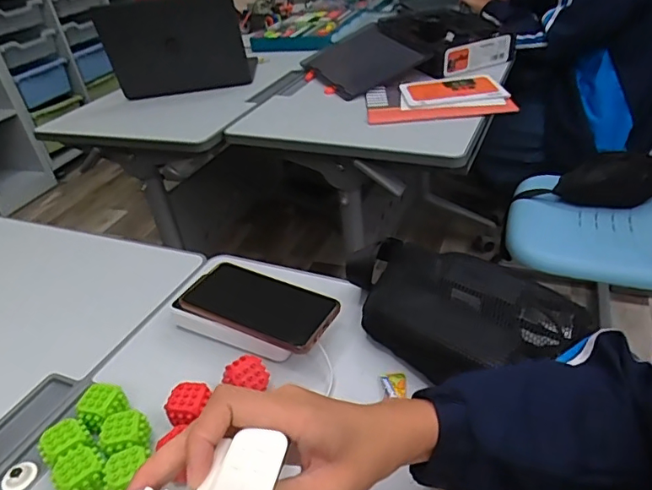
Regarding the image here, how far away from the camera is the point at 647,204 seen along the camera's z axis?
116.4 cm

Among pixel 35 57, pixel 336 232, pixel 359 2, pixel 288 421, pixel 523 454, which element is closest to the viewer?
pixel 288 421

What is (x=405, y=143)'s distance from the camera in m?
1.07

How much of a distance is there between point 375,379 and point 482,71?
3.541 ft

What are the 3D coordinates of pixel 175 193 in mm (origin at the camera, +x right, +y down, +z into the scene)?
(-568, -197, 1953)

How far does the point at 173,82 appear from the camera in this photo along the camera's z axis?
1.26m

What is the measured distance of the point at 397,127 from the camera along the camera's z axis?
40.30 inches

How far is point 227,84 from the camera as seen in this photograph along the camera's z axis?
4.088 feet

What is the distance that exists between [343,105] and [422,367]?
2.490 feet

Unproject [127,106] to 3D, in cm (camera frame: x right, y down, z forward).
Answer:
(-51.4, -36.1, 134.4)

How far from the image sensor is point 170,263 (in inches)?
27.78

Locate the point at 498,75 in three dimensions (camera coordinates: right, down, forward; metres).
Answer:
(0.461, -0.453, 1.346)

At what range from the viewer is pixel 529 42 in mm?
1270

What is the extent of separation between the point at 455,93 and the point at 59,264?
0.81m

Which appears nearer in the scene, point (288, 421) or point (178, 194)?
point (288, 421)

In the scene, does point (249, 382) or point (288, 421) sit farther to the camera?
point (249, 382)

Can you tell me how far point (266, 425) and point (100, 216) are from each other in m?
2.13

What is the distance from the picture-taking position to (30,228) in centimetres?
79.8

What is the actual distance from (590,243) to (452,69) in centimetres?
51.8

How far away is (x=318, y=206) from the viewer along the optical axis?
1574mm

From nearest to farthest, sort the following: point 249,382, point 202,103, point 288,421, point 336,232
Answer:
point 288,421, point 249,382, point 202,103, point 336,232

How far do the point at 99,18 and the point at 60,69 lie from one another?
143.0 centimetres
